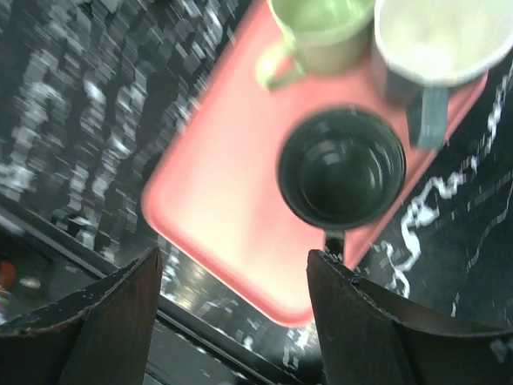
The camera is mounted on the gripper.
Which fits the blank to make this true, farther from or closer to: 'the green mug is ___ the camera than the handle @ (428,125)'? farther from
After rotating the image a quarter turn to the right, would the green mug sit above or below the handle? above
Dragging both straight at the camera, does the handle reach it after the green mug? no
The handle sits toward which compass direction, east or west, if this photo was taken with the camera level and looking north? east
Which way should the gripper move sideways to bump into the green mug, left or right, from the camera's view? right
